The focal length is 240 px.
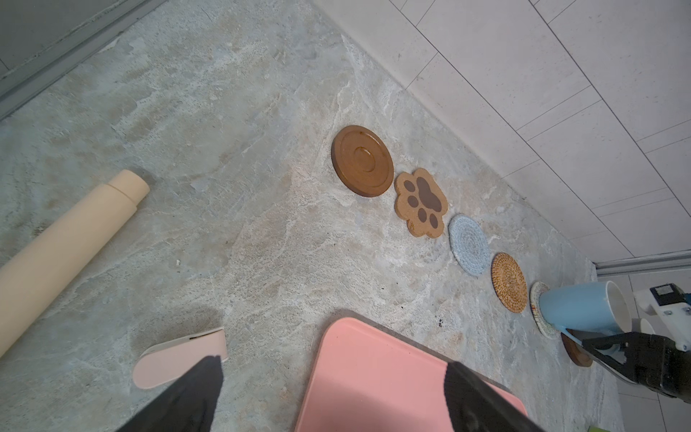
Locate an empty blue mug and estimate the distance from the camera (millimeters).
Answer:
(575,309), 446 millimeters

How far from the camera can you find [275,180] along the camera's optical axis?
299mm

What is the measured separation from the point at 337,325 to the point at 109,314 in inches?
8.17

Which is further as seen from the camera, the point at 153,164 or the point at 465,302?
the point at 465,302

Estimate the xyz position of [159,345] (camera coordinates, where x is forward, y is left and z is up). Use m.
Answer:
(0.197, 0.144, -0.091)

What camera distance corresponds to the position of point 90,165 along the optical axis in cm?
21.9

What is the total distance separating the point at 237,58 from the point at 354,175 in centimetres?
21.5

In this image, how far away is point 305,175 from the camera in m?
0.322

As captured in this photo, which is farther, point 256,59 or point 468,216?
point 468,216

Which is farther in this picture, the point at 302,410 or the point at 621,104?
the point at 621,104

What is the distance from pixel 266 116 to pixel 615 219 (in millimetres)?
877

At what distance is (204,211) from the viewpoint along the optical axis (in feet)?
0.827

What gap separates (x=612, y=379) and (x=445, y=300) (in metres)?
0.571

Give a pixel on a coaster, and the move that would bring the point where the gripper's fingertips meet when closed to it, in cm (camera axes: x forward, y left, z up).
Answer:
(534, 296), offset (40.6, -41.1, -8.8)

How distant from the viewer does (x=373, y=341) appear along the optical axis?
298 millimetres

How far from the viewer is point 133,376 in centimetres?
16.4

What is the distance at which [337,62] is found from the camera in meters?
0.417

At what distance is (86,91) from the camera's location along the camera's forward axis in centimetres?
23.3

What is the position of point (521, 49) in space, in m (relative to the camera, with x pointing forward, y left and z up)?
(0.417, -0.319, 0.285)
